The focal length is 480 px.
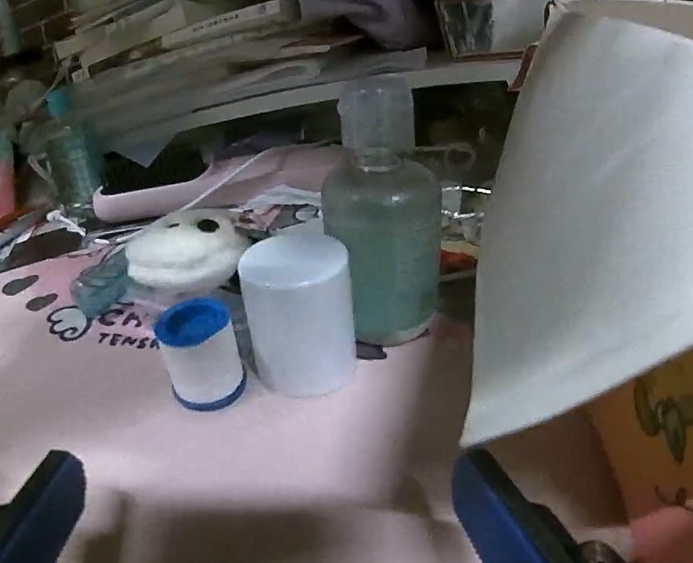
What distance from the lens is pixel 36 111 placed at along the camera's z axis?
17.35 inches

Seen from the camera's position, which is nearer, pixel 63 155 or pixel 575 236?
pixel 575 236

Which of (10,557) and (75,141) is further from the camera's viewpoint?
(75,141)

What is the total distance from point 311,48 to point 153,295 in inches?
8.73

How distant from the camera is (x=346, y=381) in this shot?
0.606ft

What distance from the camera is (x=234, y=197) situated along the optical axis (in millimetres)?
331

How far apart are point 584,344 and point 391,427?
0.392 ft

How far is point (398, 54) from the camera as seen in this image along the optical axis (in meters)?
0.324

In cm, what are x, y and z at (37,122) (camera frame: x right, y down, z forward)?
(-33.2, -18.6, 43.2)

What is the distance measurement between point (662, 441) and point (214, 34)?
15.99 inches

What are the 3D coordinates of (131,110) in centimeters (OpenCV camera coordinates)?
(-17.3, -14.7, 35.3)

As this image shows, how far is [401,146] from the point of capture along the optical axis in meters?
0.167

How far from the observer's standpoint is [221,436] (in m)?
0.164

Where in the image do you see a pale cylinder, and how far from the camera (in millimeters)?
(296, 320), 164 millimeters

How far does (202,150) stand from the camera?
0.356m

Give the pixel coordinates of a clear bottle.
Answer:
[382, 242]

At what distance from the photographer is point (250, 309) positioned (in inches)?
6.49

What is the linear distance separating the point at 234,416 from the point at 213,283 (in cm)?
5.4

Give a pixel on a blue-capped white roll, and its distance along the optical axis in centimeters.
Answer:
(203, 354), 16.2 centimeters

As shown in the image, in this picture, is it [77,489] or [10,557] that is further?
[77,489]
